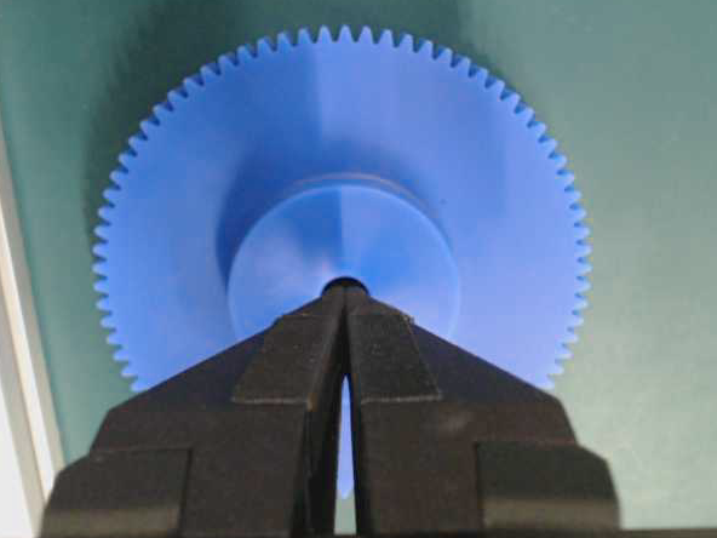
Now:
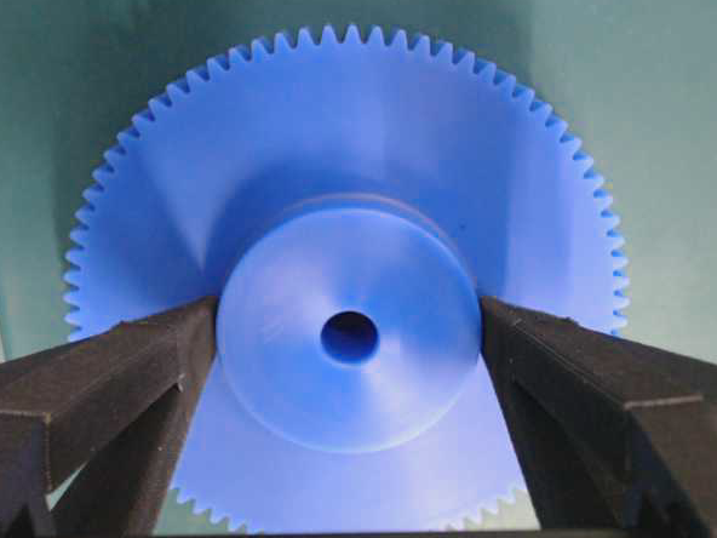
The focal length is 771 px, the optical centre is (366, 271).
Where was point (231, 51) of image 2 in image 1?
[240, 50]
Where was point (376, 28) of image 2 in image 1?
[365, 28]
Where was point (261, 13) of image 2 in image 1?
[266, 15]
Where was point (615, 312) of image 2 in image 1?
[578, 276]
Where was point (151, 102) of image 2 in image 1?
[170, 94]
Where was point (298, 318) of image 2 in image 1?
[298, 283]
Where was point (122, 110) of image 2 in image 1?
[144, 101]
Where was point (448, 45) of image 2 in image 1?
[428, 42]
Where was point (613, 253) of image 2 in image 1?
[576, 225]
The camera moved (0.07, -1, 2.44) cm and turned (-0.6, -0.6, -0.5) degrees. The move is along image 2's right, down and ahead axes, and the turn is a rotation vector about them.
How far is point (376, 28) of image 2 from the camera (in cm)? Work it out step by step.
Match in image 1: (365, 28)
Lens distortion: small
Without the rotation = (365, 28) rotated by (0.6, 0.6, 0.5) degrees = (375, 19)
Parallax in y = 19 - 28 = -9 px, too small to triangulate
Estimated depth ≈ 16.2 cm
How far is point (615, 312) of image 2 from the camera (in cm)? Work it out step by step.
Match in image 1: (578, 276)
Lens distortion: small
Without the rotation = (578, 276) rotated by (0.6, 0.6, 0.5) degrees = (587, 270)
Parallax in y = 270 - 312 = -42 px
Pixels from centre = 270 - 271 = -1 px
Depth = (focal length * move down - pixels from centre * move ahead) / parallax = (771 * (-1) - (-1) * 2.44) / (-42) = (-771 - (-2.44)) / (-42) = -768.56 / (-42) = 18.3 cm
